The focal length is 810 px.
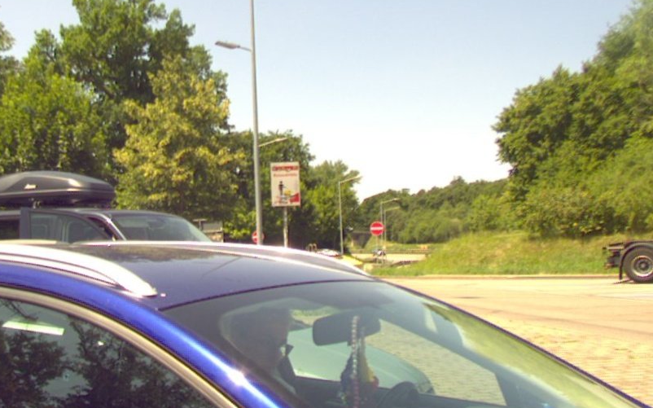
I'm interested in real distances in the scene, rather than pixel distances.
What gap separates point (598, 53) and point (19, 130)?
36.4 m

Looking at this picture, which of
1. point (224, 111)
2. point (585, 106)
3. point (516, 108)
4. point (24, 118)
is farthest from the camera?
point (516, 108)

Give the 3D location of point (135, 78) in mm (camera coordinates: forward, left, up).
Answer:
(71178, 16990, 10937)

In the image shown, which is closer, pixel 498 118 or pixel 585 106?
pixel 585 106

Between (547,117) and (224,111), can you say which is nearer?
(224,111)

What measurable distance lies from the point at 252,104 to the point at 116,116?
136ft

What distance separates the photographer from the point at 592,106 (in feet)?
164

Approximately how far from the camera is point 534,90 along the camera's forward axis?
54.7m

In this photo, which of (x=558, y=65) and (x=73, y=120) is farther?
(x=558, y=65)

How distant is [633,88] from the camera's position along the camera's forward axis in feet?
179

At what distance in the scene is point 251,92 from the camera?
1083 inches

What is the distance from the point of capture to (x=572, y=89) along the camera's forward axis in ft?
170

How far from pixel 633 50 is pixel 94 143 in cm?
3408

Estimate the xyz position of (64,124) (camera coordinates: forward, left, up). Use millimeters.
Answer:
(33722, 11216, 3424)

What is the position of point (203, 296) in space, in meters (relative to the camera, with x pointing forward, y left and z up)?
(2.48, 0.38, -0.27)

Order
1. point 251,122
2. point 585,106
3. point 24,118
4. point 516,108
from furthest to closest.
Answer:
point 516,108, point 585,106, point 24,118, point 251,122

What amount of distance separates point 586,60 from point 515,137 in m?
7.48

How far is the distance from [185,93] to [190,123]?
922 mm

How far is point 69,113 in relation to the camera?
34.2 m

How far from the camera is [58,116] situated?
33463mm

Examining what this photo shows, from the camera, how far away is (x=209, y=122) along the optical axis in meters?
24.3

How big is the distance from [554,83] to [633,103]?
4307 millimetres

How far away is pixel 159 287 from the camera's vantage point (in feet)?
8.16
